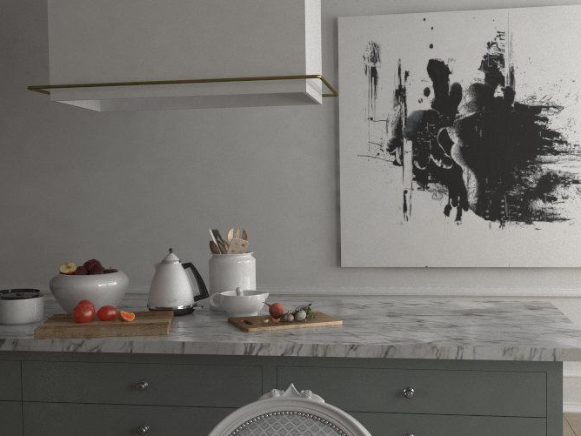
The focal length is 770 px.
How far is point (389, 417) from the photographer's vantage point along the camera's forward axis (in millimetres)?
2261

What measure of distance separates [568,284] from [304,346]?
2230 millimetres

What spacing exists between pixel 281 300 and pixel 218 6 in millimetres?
1154

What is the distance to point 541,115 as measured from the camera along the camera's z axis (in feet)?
12.8

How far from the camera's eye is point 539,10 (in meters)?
3.88

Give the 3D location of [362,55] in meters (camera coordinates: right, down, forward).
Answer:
(0.38, -0.85, 4.04)

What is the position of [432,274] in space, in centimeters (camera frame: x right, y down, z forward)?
(75, 30, 406)

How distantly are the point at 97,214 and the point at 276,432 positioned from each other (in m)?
3.29

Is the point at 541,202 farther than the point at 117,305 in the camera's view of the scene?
Yes

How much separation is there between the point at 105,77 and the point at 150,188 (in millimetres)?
1688

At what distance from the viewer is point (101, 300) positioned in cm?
267

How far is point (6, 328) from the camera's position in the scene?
8.30 feet

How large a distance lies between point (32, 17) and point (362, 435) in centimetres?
381

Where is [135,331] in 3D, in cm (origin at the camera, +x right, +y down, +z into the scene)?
(-47, 35, 236)

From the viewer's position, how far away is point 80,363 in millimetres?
2418

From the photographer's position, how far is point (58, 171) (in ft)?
14.4

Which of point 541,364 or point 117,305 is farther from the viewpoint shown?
point 117,305

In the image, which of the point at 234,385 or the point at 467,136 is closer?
the point at 234,385

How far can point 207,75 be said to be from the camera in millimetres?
2594

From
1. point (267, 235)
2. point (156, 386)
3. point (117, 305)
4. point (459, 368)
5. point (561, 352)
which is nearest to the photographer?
point (561, 352)

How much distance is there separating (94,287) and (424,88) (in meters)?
2.13

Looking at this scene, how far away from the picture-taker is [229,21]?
2.57 m

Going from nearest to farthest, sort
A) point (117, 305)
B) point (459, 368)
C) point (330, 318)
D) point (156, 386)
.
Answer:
point (459, 368)
point (156, 386)
point (330, 318)
point (117, 305)
